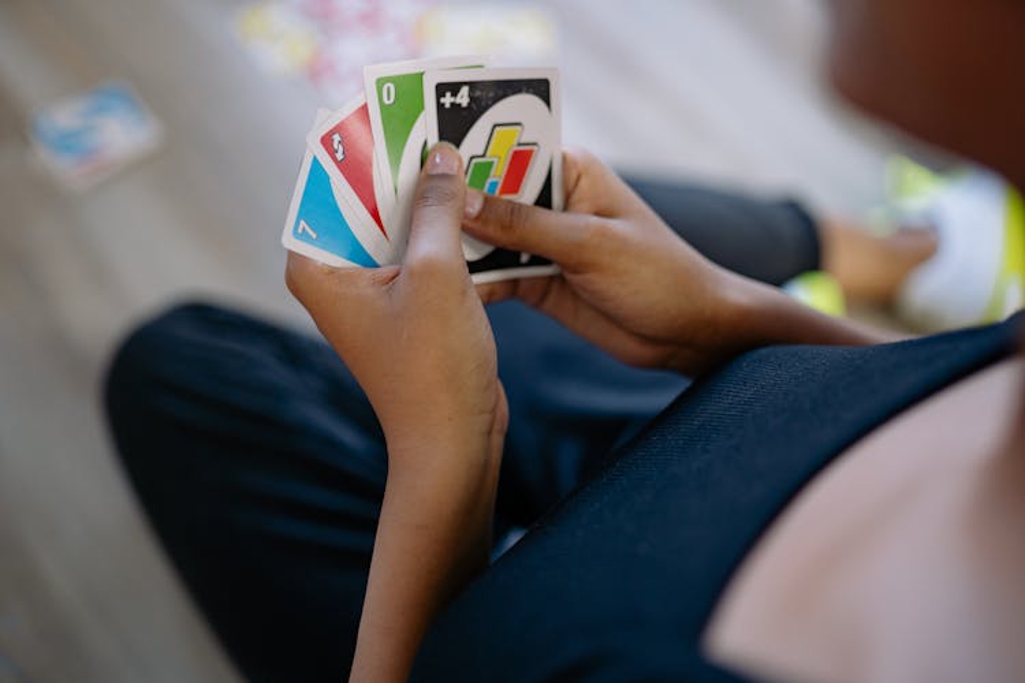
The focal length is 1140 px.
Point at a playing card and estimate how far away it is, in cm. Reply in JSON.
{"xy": [500, 148], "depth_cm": 46.2}
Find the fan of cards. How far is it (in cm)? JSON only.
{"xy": [399, 142], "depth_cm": 44.5}
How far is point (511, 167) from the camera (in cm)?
46.7
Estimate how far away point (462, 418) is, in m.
0.41
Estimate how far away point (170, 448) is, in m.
0.54
